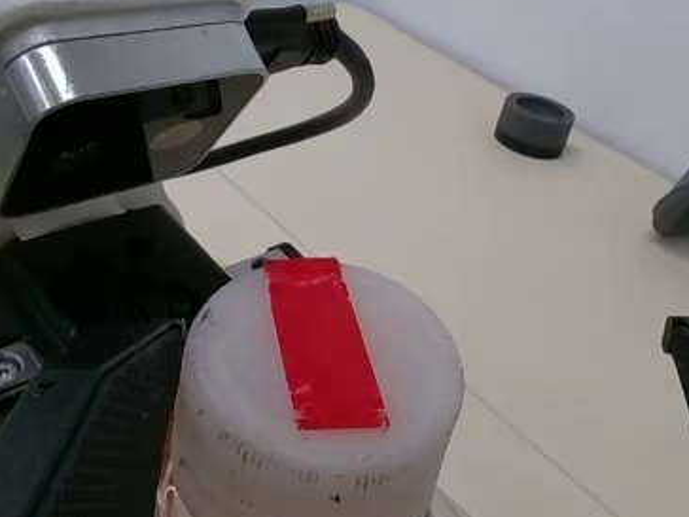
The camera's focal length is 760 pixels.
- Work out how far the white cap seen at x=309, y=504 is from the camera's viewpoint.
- That's 9.3 cm.
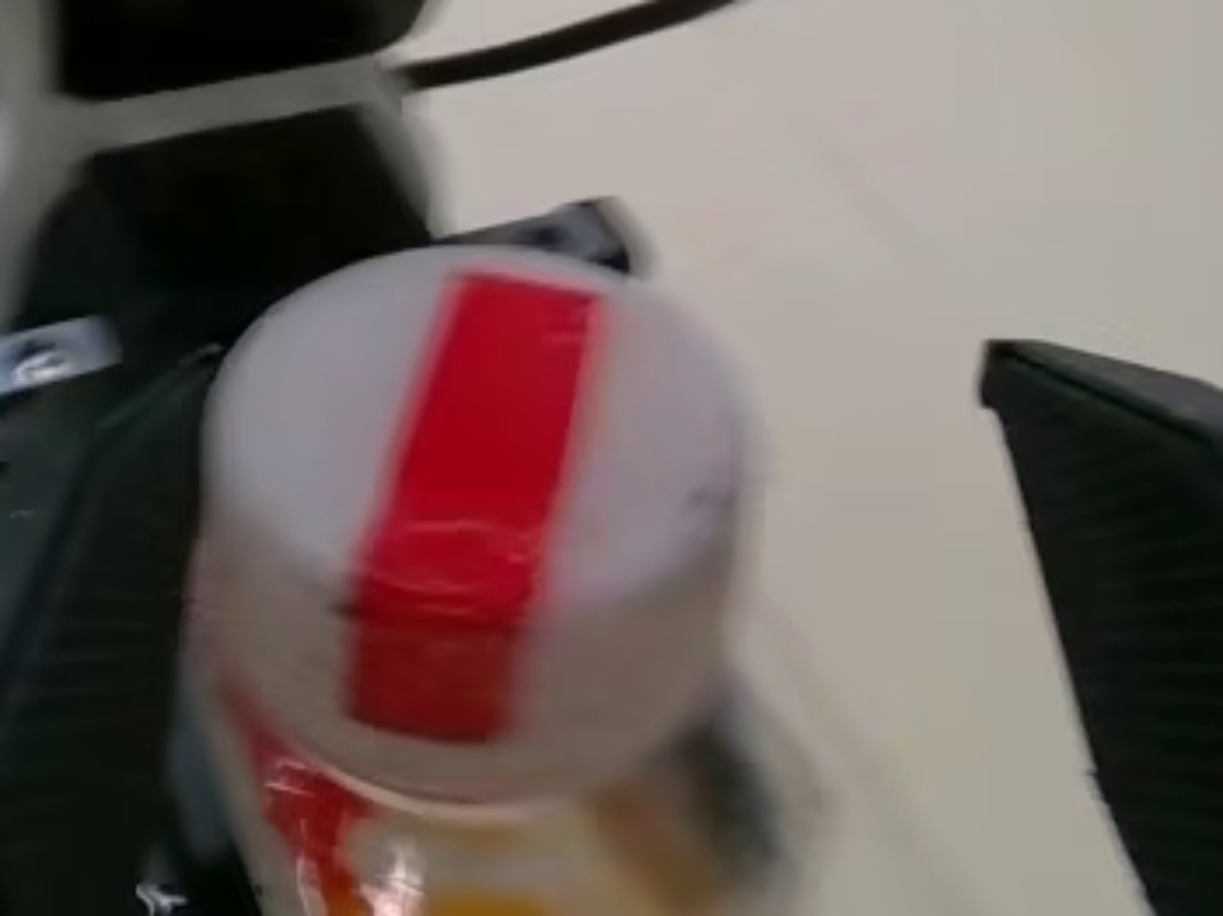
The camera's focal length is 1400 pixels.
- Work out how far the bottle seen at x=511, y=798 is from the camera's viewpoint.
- That's 9.2 cm.
